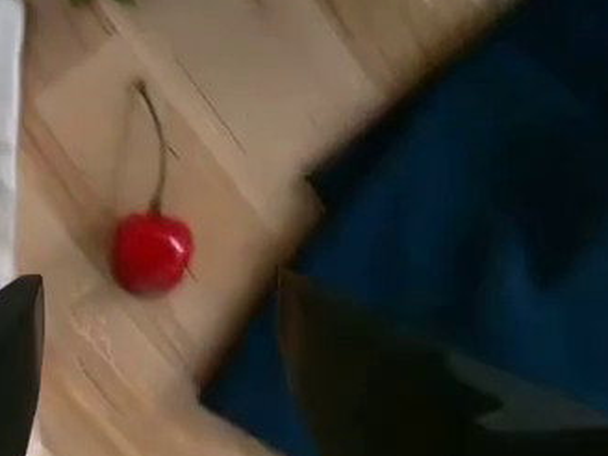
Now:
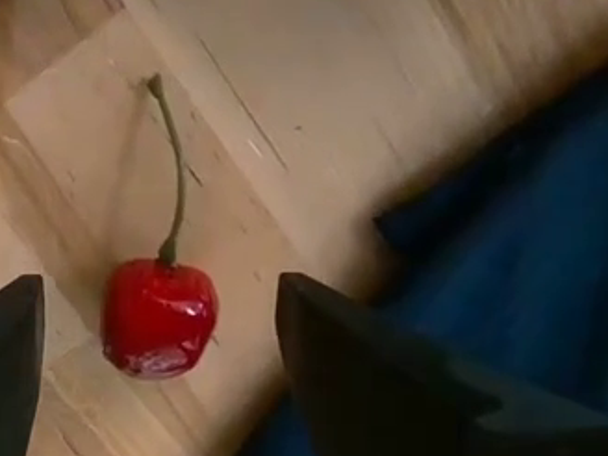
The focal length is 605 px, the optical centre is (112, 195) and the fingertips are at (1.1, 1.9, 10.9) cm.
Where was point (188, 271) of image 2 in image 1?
[171, 219]
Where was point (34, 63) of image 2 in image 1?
[54, 73]
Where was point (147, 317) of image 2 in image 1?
[145, 247]
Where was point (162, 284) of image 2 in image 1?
[154, 223]
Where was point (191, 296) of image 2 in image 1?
[174, 236]
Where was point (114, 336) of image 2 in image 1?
[120, 265]
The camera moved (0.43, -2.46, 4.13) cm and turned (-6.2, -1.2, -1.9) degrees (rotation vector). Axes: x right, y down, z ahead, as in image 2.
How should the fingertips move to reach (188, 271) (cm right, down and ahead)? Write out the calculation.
Match in image 1: (171, 219)
Lens distortion: small
Without the rotation = (171, 219) rotated by (6.2, 1.2, 1.9) degrees = (184, 156)
Shift in y = 156 - 271 = -115 px
Pixels from centre = 156 - 195 = -39 px
Depth = (focal length * move down - pixels from centre * move ahead) / shift = (605 * (-2.46) - (-39) * 4.13) / (-115) = (-1488.3 - (-161.07)) / (-115) = -1327.23 / (-115) = 11.5 cm
Right of the camera = (x - centre x) * depth / focal length = (188 - 112) * 11.5 / 605 = 1.4 cm
Down from the camera = (y - centre y) * depth / focal length = (271 - 195) * 11.5 / 605 = 1.4 cm
Offset = (right, down, depth) - fingertips = (1.4, 1.4, 11.5) - (1.1, 1.9, 10.9) = (0.3, -0.5, 0.6) cm
Between the fingers? maybe
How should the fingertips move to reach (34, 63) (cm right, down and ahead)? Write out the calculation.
Match in image 1: (54, 73)
Lens distortion: small
Without the rotation = (54, 73) rotated by (6.2, 1.2, 1.9) degrees = (71, 2)
Shift in y = 2 - 63 = -61 px
Pixels from centre = 2 - 195 = -193 px
Depth = (focal length * move down - pixels from centre * move ahead) / shift = (605 * (-2.46) - (-193) * 4.13) / (-61) = (-1488.3 - (-797.09)) / (-61) = -691.21 / (-61) = 11.3 cm
Right of the camera = (x - centre x) * depth / focal length = (34 - 112) * 11.3 / 605 = -1.5 cm
Down from the camera = (y - centre y) * depth / focal length = (63 - 195) * 11.3 / 605 = -2.5 cm
Offset = (right, down, depth) - fingertips = (-1.5, -2.5, 11.3) - (1.1, 1.9, 10.9) = (-2.6, -4.4, 0.4) cm
Between the fingers? no
